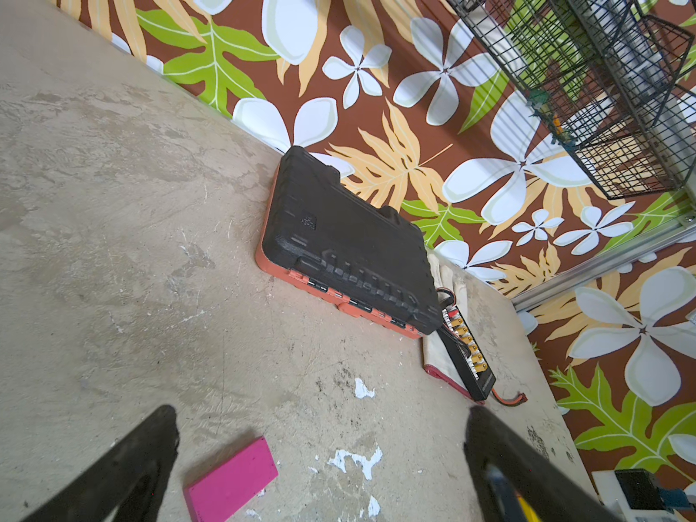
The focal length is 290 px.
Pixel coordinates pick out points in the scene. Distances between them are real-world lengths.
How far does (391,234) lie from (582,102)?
342 mm

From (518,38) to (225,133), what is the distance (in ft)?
1.336

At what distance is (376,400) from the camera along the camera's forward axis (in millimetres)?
343

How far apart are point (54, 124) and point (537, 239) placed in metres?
0.842

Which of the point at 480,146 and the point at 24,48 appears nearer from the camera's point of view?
the point at 24,48

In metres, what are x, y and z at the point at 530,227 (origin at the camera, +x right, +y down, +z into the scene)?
(0.394, -0.068, 0.679)

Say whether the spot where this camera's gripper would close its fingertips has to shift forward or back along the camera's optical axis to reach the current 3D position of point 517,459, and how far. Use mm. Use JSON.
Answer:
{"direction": "back", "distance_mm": 17}

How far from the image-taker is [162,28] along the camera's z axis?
37.9 centimetres

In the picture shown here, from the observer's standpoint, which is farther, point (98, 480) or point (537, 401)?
point (537, 401)

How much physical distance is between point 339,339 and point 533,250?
0.593 metres

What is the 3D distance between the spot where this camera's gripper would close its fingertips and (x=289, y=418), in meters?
0.196

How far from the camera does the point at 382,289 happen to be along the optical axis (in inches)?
14.13

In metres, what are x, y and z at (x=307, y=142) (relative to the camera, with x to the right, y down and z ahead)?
(-0.073, -0.195, 0.509)

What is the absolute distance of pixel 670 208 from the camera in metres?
0.661

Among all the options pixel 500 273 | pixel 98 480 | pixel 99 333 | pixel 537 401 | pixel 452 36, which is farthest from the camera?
pixel 500 273

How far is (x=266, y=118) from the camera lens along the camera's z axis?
476 millimetres

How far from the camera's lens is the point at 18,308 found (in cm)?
17.9

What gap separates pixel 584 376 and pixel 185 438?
827mm

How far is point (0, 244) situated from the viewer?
7.37 inches

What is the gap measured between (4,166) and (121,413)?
0.208 meters

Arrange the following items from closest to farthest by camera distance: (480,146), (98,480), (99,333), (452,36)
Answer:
(98,480)
(99,333)
(452,36)
(480,146)

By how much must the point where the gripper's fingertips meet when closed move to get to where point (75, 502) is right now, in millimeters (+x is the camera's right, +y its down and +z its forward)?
(-45, -5, -40)

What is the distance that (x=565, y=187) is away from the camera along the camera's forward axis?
1.991 feet

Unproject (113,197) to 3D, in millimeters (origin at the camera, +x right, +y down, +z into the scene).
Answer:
(-221, -56, 257)

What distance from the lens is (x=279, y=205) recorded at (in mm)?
325

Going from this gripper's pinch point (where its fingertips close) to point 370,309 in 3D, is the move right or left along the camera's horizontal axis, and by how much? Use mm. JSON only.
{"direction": "right", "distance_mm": 36}

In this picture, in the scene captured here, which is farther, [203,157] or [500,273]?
[500,273]
